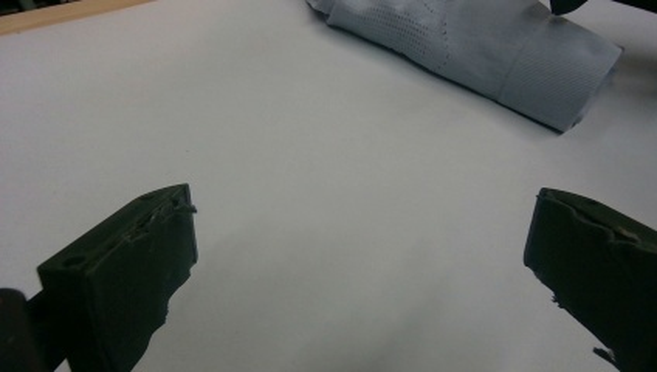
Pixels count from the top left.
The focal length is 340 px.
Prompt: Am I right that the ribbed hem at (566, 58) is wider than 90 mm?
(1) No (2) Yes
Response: (1) No

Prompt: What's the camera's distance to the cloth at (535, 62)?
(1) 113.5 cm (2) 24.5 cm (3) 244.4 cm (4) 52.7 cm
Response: (2) 24.5 cm

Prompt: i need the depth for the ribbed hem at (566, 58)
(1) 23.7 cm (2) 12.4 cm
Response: (1) 23.7 cm

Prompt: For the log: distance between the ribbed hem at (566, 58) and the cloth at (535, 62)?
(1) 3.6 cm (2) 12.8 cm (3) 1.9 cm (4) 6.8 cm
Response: (3) 1.9 cm

